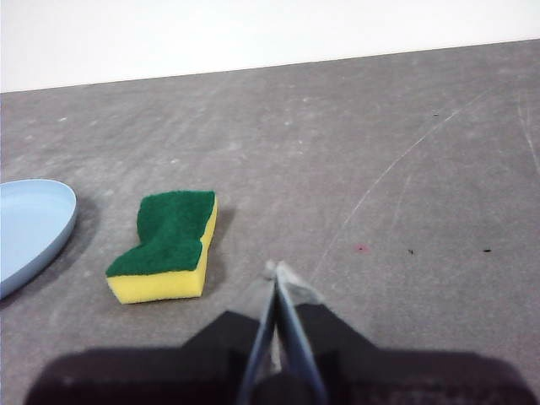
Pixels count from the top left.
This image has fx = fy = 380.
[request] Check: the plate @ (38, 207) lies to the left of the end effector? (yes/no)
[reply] Yes
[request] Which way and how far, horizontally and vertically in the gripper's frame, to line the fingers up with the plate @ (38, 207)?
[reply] 10.1 inches left and 3.2 inches down
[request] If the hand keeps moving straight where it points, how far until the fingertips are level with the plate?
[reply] Around 10.5 inches
